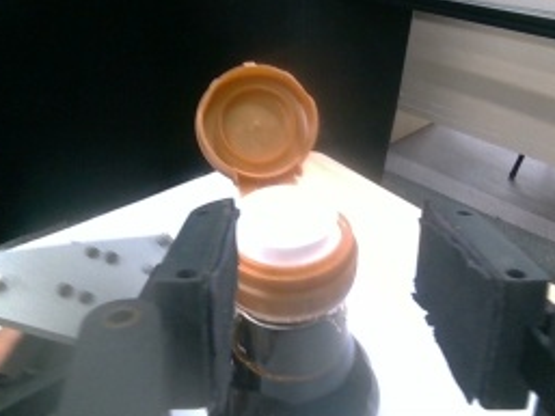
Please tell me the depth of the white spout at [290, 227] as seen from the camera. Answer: 127 millimetres
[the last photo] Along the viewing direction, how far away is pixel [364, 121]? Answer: 1541 millimetres
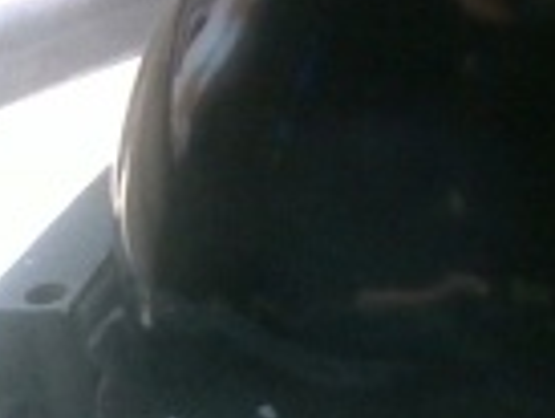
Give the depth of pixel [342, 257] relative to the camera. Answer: 61 millimetres
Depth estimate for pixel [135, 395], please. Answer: 84 millimetres
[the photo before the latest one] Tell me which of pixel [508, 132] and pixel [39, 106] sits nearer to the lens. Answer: pixel [39, 106]
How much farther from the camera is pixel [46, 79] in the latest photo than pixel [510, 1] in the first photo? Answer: 528 millimetres
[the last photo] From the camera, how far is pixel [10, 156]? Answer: 392 millimetres
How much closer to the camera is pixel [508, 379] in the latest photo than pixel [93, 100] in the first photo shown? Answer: 932 millimetres
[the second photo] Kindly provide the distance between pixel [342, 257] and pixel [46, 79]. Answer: 1750 millimetres
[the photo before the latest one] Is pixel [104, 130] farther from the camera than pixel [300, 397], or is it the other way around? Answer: pixel [104, 130]
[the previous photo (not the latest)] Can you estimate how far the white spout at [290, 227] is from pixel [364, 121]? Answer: 1471 millimetres
